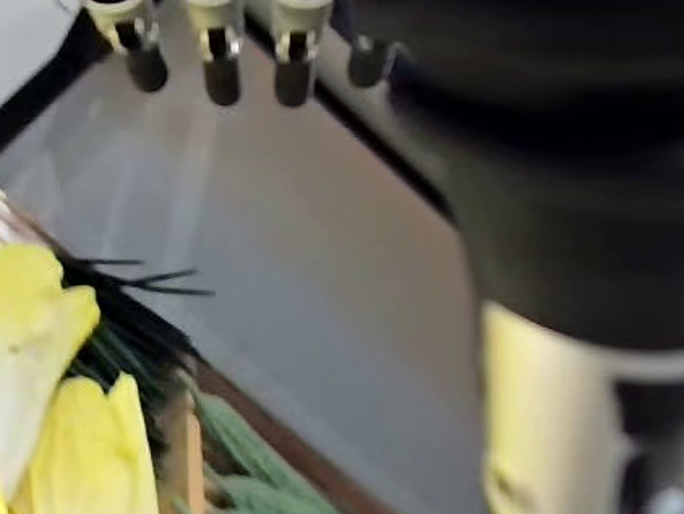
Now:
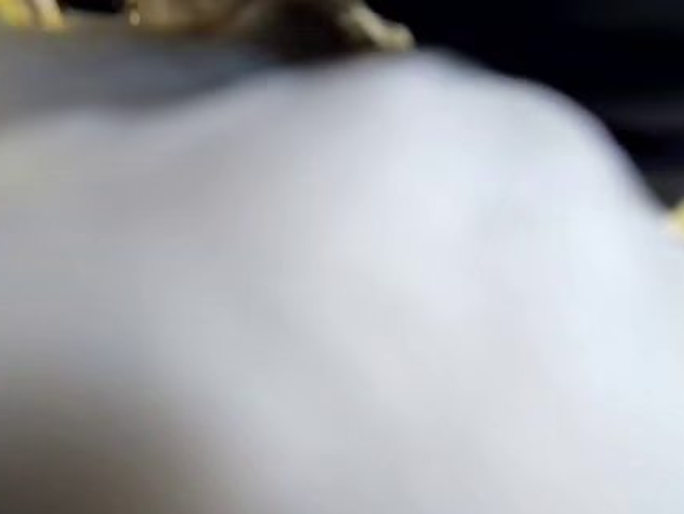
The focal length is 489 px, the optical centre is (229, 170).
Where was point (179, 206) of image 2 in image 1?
out of view
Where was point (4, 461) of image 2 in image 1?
out of view
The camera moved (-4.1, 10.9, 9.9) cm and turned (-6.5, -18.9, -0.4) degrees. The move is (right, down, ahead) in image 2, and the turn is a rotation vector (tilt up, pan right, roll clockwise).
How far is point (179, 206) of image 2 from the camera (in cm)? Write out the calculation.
In image 1: out of view, so can't triangulate
Estimated depth ≈ 5.8 cm
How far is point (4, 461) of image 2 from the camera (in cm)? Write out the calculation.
In image 1: out of view, so can't triangulate
Estimated depth ≈ 4.4 cm
